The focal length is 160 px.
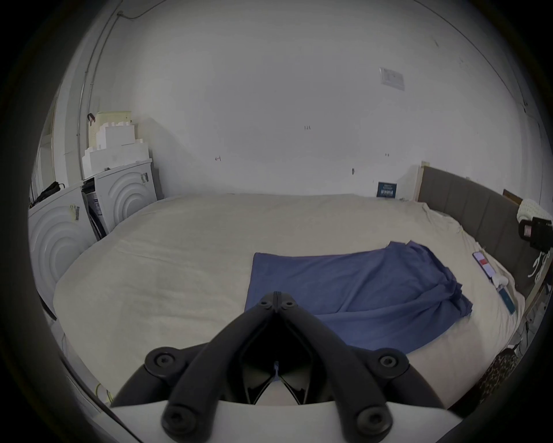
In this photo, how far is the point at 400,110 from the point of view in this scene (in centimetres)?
79.3

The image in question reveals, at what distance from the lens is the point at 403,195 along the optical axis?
1064 millimetres

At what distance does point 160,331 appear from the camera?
0.771 feet

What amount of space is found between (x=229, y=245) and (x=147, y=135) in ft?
4.683

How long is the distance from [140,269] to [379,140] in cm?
149.2

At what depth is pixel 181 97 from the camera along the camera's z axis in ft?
2.931

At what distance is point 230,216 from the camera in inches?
29.36

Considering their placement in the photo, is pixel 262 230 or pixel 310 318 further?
pixel 262 230

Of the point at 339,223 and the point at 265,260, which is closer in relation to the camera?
the point at 265,260

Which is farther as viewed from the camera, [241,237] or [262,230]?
[262,230]

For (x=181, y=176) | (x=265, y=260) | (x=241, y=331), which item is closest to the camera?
(x=241, y=331)

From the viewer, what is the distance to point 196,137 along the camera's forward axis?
103.9 centimetres

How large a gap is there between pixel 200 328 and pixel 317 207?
753 mm

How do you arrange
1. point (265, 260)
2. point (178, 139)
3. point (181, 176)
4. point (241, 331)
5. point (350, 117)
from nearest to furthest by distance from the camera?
1. point (241, 331)
2. point (265, 260)
3. point (350, 117)
4. point (178, 139)
5. point (181, 176)

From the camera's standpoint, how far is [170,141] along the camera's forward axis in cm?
105.5

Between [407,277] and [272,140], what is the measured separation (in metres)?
1.055

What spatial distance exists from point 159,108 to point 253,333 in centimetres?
166.5

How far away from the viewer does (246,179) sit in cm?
115.0

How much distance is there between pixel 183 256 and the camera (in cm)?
46.8

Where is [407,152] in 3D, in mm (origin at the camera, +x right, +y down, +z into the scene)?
(1012, -539, 920)

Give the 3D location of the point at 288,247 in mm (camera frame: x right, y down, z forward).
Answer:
(35, 83, 518)

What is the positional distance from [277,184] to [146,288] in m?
0.999

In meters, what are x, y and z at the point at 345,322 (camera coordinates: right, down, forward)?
(0.141, 0.207, 0.276)
